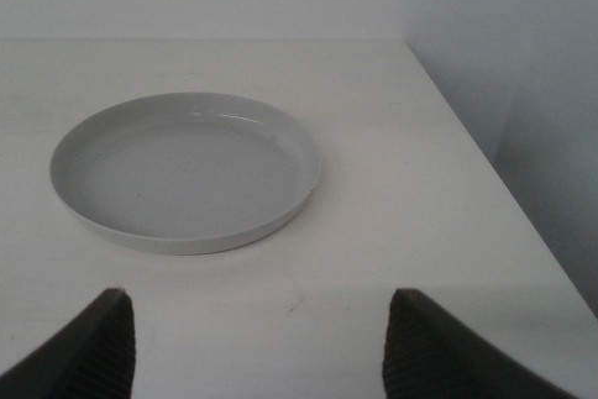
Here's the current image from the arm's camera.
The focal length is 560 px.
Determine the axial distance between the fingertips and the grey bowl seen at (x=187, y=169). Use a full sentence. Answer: The forward distance from the fingertips along the tool axis to the grey bowl seen at (x=187, y=169) is 28.5 cm.
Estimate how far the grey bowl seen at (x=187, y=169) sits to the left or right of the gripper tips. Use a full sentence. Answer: To line the gripper up with the grey bowl seen at (x=187, y=169), it needs to move 4.2 cm left.
